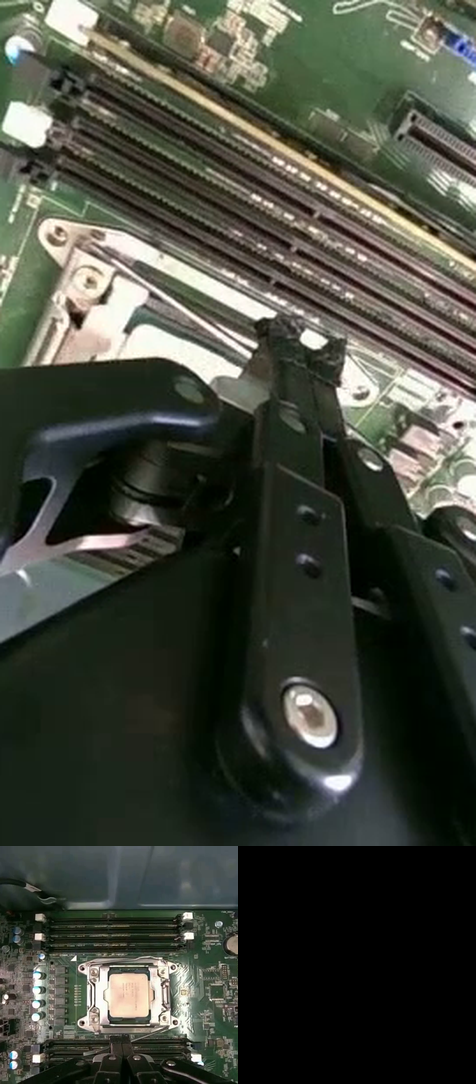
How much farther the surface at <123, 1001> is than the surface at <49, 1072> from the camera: 9.9 centimeters.
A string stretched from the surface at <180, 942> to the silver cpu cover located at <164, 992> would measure 5.4 centimeters.
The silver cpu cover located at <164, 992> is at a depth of 19.8 centimeters.
